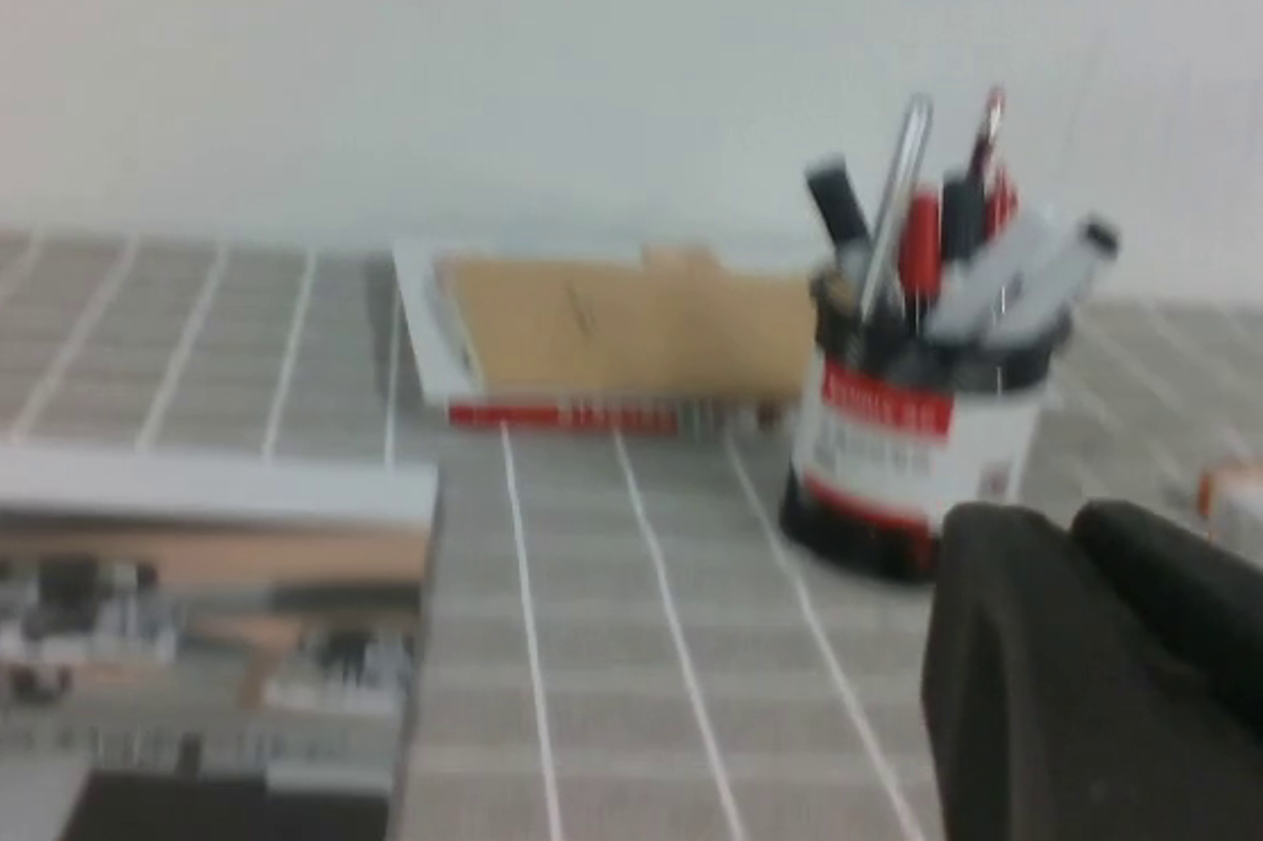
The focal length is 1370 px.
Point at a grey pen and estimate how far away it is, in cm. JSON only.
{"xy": [917, 114], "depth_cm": 49.2}
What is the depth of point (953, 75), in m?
0.75
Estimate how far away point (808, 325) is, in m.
0.65
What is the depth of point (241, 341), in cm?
64.4
